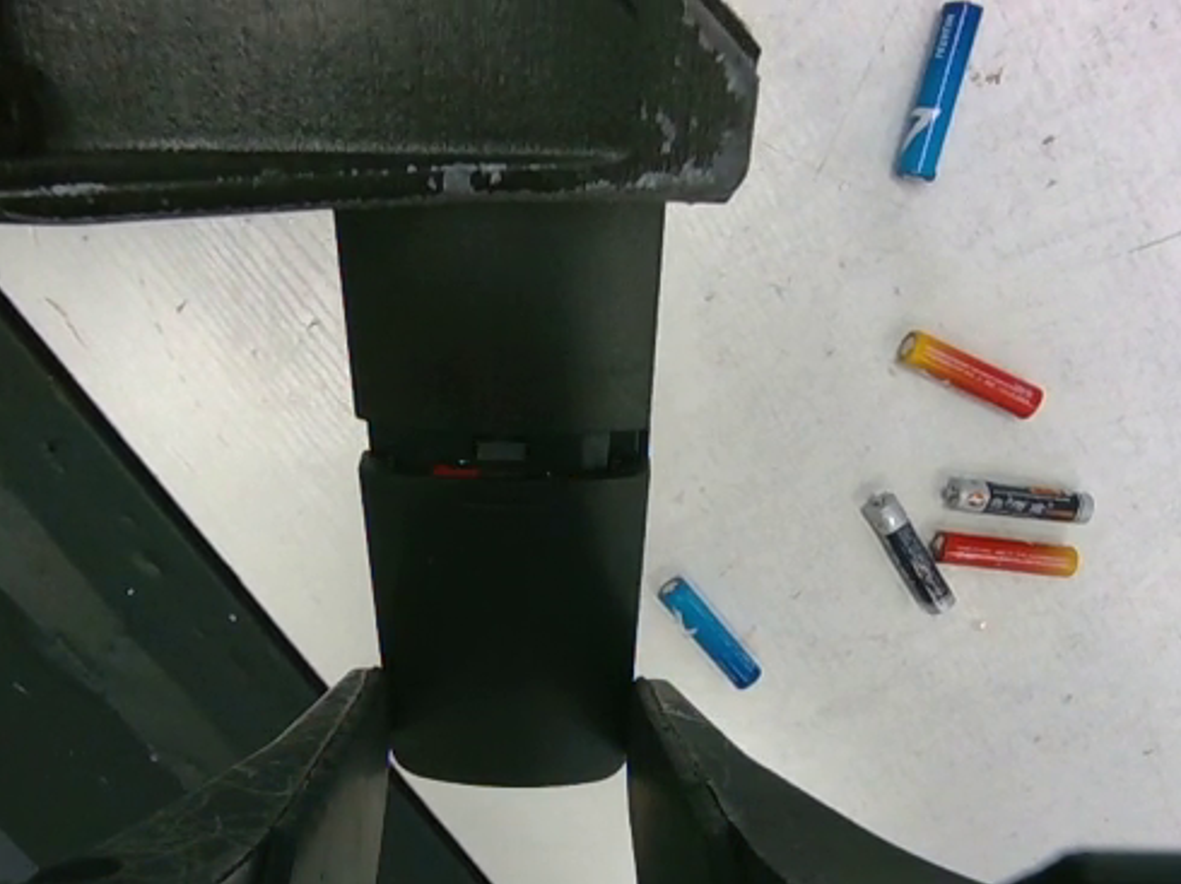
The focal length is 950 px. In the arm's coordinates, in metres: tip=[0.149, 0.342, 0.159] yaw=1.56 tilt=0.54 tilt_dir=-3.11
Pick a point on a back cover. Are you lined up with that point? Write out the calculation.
Back cover: pixel (495, 600)
Where the gripper would land: (506, 691)
Offset right in the image ≈ -0.001 m
Offset up in the image ≈ 0.020 m
Image right, in the arm's axes = (cos(yaw), sin(yaw)) = (cos(1.56), sin(1.56)) = (0.011, 1.000)
Image up, in the arm's axes = (-sin(yaw), cos(yaw)) = (-1.000, 0.011)
Move = offset right * image right + offset up * image up = -0.001 * (0.011, 1.000) + 0.020 * (-1.000, 0.011) = (-0.020, -0.001) m
Target = tip + move = (0.149, 0.342) + (-0.020, -0.001) = (0.129, 0.341) m
Length of the move = sqrt((-0.020)^2 + (-0.001)^2) = 0.02002 m
Lined up (within 0.02 m)? 0.02002 >= 0.02, so no
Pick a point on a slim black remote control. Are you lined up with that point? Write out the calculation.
Slim black remote control: pixel (502, 336)
Where the gripper would land: (506, 691)
Offset right in the image ≈ 0.000 m
Offset up in the image ≈ 0.056 m
Image right, in the arm's axes = (cos(yaw), sin(yaw)) = (cos(1.56), sin(1.56)) = (0.011, 1.000)
Image up, in the arm's axes = (-sin(yaw), cos(yaw)) = (-1.000, 0.011)
Move = offset right * image right + offset up * image up = 0.000 * (0.011, 1.000) + 0.056 * (-1.000, 0.011) = (-0.056, 0.001) m
Target = tip + move = (0.149, 0.342) + (-0.056, 0.001) = (0.093, 0.343) m
Length of the move = sqrt((-0.056)^2 + 0.001^2) = 0.056 m
Lined up (within 0.02 m)? 0.056 >= 0.02, so no
